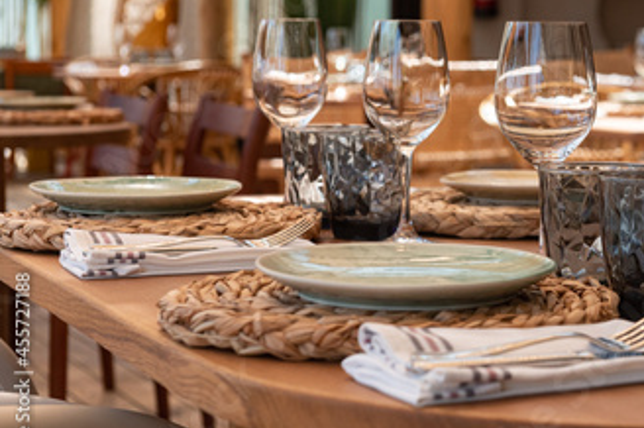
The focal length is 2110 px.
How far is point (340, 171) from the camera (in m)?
2.013
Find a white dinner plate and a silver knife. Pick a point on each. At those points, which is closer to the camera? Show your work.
White dinner plate: at (405, 273), depth ~ 156.9 cm
Silver knife: at (560, 358), depth ~ 136.6 cm
Comparison: 136.6 < 156.9
Closer: silver knife
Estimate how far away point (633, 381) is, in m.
1.368
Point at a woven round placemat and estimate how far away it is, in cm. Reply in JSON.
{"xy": [334, 328], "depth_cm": 142.1}
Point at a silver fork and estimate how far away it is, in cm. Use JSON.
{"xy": [601, 344], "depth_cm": 140.4}
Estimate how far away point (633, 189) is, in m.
1.571
